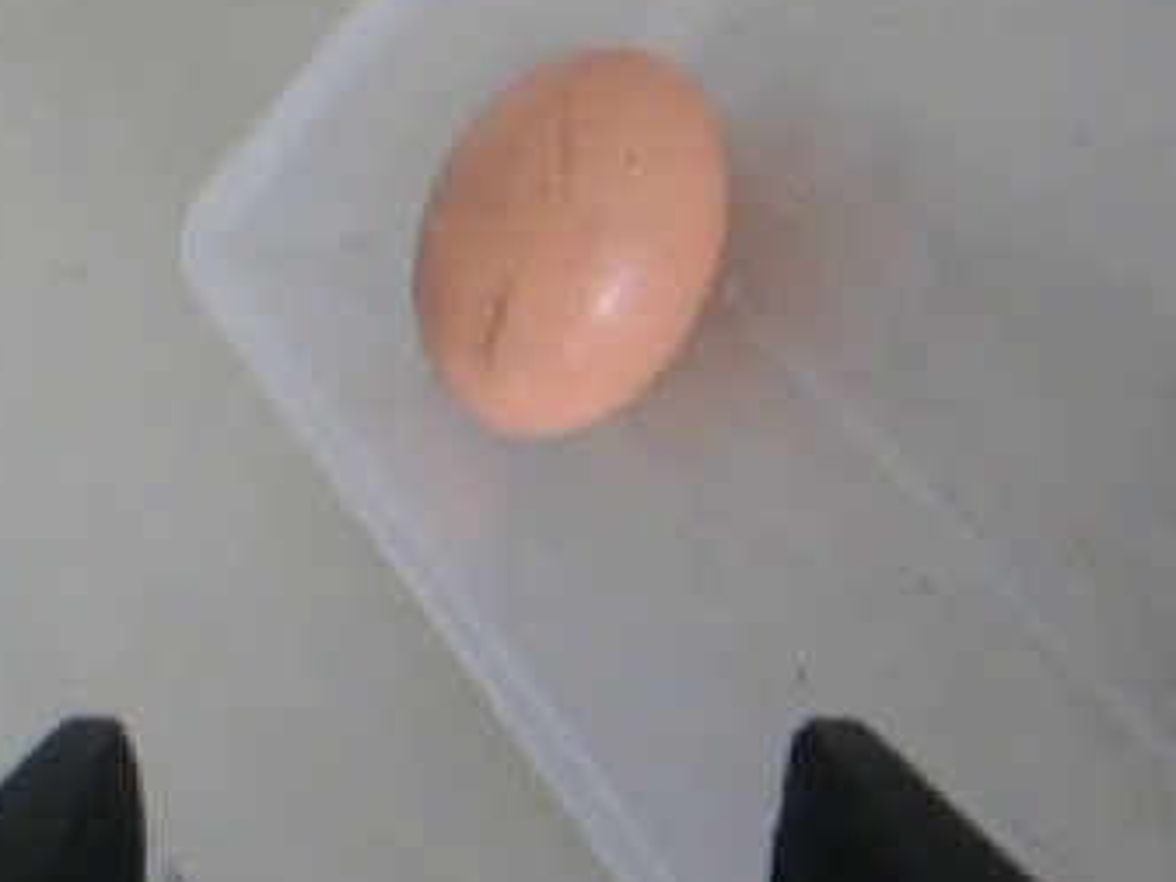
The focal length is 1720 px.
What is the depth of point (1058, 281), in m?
0.240
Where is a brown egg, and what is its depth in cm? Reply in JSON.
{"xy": [568, 246], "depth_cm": 22.8}
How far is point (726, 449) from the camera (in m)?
0.264
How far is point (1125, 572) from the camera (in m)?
0.231
